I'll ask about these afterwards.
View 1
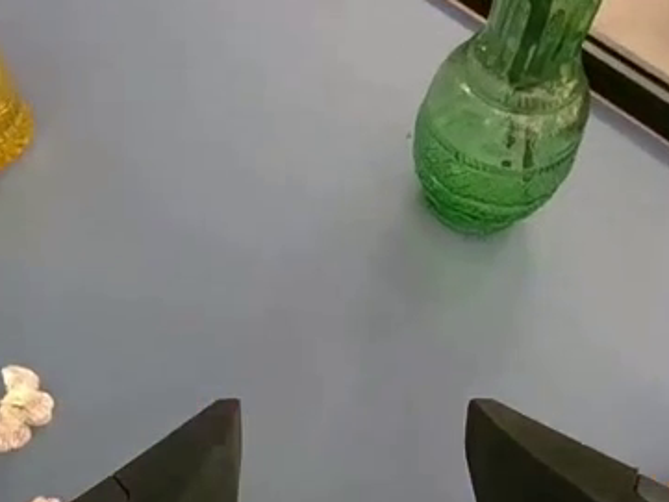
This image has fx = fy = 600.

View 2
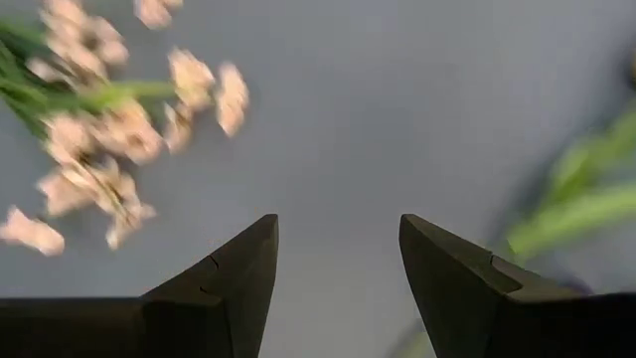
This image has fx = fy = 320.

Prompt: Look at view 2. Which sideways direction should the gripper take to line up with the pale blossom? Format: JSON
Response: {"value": "left"}

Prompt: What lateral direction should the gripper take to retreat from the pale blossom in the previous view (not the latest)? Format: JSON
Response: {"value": "right"}

